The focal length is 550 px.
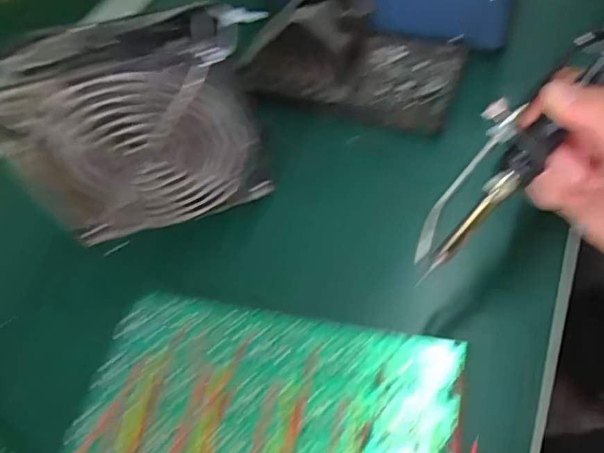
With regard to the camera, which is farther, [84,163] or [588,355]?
[588,355]

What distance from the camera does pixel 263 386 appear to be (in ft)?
0.900

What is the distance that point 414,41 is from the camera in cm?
39.5

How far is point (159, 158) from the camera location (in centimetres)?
31.0

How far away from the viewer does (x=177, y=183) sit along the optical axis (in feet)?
1.093

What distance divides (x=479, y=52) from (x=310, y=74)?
0.130m

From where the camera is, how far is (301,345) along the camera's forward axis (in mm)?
283

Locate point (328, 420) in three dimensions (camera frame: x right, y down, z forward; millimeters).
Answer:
(13, 89, 261)

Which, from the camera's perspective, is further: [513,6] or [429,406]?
[513,6]

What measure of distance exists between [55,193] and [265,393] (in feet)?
0.529

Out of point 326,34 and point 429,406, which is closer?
point 429,406

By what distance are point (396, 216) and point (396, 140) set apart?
0.225 feet

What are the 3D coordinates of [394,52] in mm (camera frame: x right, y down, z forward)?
(69, -131, 401)

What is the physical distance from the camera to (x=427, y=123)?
14.59 inches

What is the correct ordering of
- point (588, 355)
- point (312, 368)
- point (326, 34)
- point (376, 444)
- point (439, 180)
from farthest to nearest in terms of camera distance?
1. point (588, 355)
2. point (439, 180)
3. point (326, 34)
4. point (312, 368)
5. point (376, 444)

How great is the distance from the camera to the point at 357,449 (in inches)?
9.90

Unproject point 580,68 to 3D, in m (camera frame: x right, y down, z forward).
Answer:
(0.147, -0.084, 0.273)

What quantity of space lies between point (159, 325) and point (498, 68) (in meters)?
0.286

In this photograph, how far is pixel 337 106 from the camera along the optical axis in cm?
37.4

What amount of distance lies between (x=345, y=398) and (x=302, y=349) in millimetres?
33

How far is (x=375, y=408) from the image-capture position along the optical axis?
0.259 m

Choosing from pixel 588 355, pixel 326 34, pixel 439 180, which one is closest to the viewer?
pixel 326 34

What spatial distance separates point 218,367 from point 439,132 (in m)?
0.209
